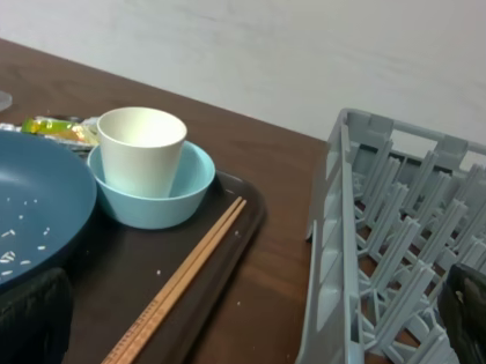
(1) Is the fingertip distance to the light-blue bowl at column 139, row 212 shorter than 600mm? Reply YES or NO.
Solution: YES
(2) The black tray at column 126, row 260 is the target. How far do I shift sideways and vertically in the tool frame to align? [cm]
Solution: The alignment correction needed for the black tray at column 126, row 260 in the gripper's own frame is 10.3cm left and 13.1cm down.
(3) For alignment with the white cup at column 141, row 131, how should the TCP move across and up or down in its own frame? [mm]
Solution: To line the gripper up with the white cup at column 141, row 131 in its own frame, it should move 102mm left and 47mm down.
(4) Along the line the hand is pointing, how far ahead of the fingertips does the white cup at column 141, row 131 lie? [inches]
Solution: Projected onto the approach axis, the distance from the fingertips to the white cup at column 141, row 131 comes to 10.1in.
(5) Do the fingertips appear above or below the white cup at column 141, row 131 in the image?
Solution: The fingertips appear below the white cup at column 141, row 131 in the image.
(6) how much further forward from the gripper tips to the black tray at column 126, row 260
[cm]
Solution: The along-axis distance from the fingertips to the black tray at column 126, row 260 works out to 17.6cm.
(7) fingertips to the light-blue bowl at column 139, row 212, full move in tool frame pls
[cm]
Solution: In the tool frame, the offset from the fingertips to the light-blue bowl at column 139, row 212 is 9.9cm left, 10.6cm down and 21.0cm forward.
